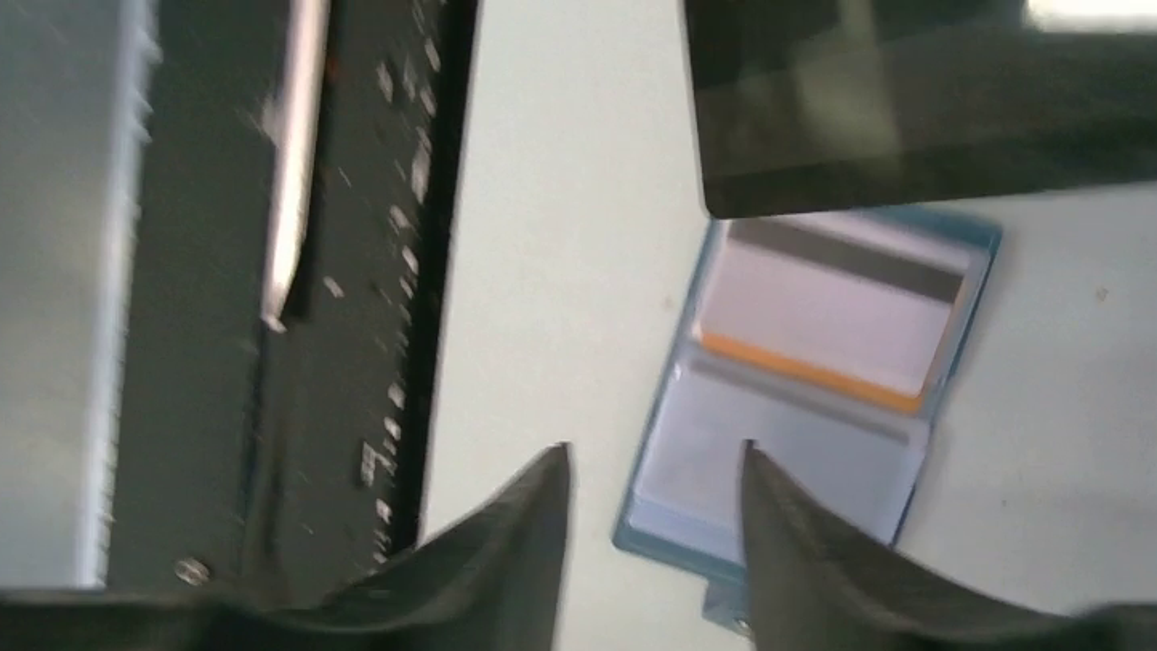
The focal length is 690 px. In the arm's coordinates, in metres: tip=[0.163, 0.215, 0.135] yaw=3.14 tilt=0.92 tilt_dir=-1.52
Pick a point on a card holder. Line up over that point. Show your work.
Card holder: at (832, 295)
Where the gripper would land: (677, 437)
Error right in the image ≈ 0.057 m
Error up in the image ≈ 0.052 m
Image right, in the arm's axes = (cos(yaw), sin(yaw)) = (cos(3.14), sin(3.14)) = (-1.000, 0.002)
Image up, in the arm's axes = (-sin(yaw), cos(yaw)) = (-0.002, -1.000)
Move = error right × image right + error up × image up = 0.057 × (-1.000, 0.002) + 0.052 × (-0.002, -1.000) = (-0.057, -0.052) m
Target = tip + move = (0.163, 0.215) + (-0.057, -0.052) = (0.106, 0.163) m
Length of the move = √((-0.057)² + (-0.052)²) = 0.077 m
Already lined up (within 0.02 m)? 0.077 ≥ 0.02, so no
